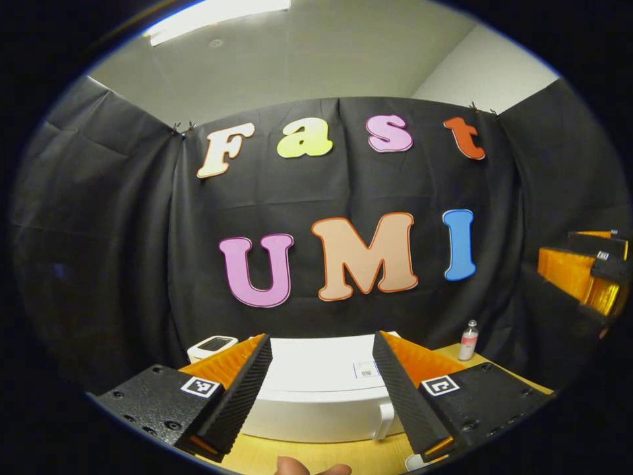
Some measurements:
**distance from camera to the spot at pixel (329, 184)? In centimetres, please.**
69.4 cm

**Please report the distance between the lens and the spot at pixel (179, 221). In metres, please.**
0.727 m

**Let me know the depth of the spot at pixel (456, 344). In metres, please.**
0.579 m

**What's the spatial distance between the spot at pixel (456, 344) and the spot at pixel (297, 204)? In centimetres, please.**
85.5 cm

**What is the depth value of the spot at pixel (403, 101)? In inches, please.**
29.2 in

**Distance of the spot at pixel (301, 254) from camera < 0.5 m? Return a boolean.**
false

